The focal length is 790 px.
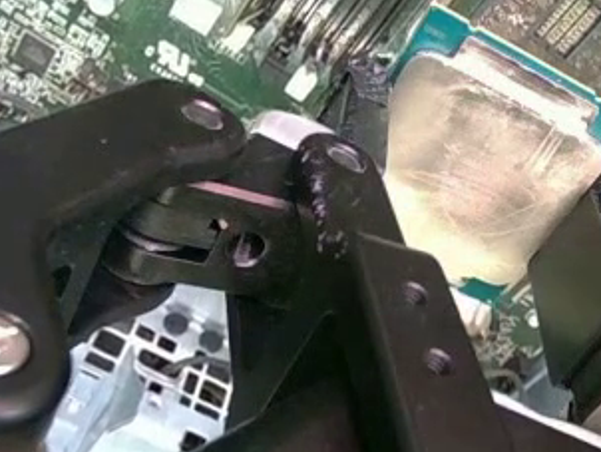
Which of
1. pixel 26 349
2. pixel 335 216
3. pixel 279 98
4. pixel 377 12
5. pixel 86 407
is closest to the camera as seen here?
pixel 26 349

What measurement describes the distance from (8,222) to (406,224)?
0.089m

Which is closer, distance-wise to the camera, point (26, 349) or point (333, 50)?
point (26, 349)

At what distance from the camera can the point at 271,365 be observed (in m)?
0.101

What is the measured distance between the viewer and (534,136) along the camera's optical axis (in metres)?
0.137

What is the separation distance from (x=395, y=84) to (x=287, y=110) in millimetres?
137

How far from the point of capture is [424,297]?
86 mm

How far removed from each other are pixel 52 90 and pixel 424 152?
6.90 inches

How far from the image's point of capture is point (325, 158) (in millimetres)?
112

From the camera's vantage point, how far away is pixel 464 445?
6.9 cm

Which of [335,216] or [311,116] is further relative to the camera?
[311,116]

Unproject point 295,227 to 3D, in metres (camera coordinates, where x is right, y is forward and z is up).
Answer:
(0.000, 0.109, 0.000)

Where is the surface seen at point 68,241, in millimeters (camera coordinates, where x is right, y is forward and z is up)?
(-23, 85, -2)

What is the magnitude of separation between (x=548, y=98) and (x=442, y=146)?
21mm

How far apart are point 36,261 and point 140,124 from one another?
3.0cm

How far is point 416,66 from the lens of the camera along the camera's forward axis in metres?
0.133

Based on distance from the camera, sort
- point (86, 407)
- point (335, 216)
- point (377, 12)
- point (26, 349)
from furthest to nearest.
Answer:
point (86, 407)
point (377, 12)
point (335, 216)
point (26, 349)

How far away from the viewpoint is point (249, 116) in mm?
273

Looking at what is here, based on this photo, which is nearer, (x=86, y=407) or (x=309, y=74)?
(x=309, y=74)

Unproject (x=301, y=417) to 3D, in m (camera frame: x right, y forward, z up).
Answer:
(0.000, 0.075, -0.018)

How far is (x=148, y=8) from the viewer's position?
0.256 metres

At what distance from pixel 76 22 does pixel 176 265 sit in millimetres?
182

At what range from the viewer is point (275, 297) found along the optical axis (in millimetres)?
112
